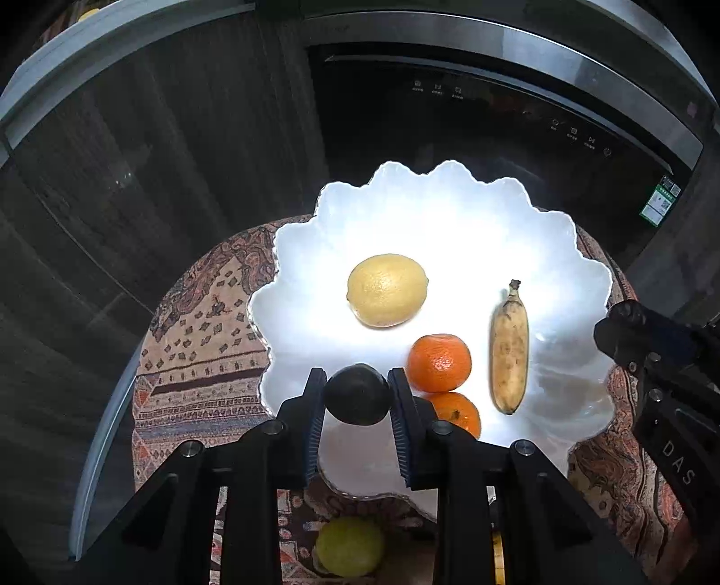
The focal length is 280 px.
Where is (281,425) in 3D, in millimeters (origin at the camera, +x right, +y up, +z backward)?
(-23, -37, -77)

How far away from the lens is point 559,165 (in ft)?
0.880

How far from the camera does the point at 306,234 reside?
0.213m

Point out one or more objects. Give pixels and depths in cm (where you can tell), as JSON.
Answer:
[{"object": "green fruit", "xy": [350, 547]}, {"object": "cloth", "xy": [198, 333], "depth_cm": 24.2}, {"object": "dark round fruit", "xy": [358, 395], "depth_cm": 10.4}, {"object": "lemon", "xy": [387, 290], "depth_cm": 18.8}, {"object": "small spotted banana", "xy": [510, 347], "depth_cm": 18.0}, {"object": "dark appliance", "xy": [495, 135], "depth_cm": 29.0}]

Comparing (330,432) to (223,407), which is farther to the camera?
(223,407)

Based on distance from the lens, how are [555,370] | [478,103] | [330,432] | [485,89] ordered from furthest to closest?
[478,103] > [485,89] > [555,370] > [330,432]

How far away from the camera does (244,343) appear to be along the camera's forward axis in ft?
0.761

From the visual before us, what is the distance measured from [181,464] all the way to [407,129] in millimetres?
446

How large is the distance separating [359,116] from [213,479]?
18.28 inches

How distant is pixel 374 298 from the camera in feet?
0.621

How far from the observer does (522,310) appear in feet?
0.627

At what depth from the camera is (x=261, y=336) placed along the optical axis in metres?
0.169

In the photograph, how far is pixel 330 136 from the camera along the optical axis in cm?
42.0

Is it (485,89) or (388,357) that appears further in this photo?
(485,89)

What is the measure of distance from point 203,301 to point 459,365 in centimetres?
25.1

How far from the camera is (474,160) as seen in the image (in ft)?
1.125

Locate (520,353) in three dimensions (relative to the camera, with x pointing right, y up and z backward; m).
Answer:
(0.121, -0.035, -0.176)

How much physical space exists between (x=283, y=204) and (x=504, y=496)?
20.53 inches
